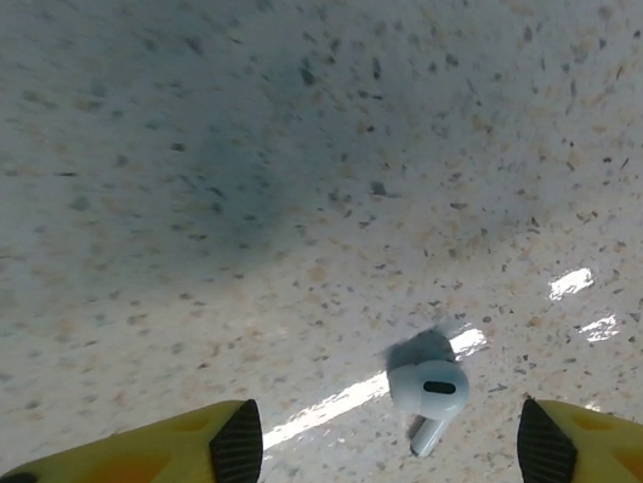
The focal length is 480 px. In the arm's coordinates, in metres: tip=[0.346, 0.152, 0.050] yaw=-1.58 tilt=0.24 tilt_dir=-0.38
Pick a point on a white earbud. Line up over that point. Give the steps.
White earbud: at (431, 390)
Where the gripper would land: (376, 342)
Offset right in the picture ≈ 0.013 m
Offset up in the picture ≈ -0.009 m
Picture right, in the arm's axes = (cos(yaw), sin(yaw)) = (cos(-1.58), sin(-1.58)) = (-0.009, -1.000)
Picture up, in the arm's axes = (-sin(yaw), cos(yaw)) = (1.000, -0.009)
Move = offset right × picture right + offset up × picture up = 0.013 × (-0.009, -1.000) + (-0.009) × (1.000, -0.009) = (-0.009, -0.013) m
New position = tip + move = (0.346, 0.152) + (-0.009, -0.013) = (0.337, 0.139) m
Length of the move = √((-0.009)² + (-0.013)²) = 0.016 m
Lined up before the move (within 0.02 m)? 0.016 < 0.02, so yes
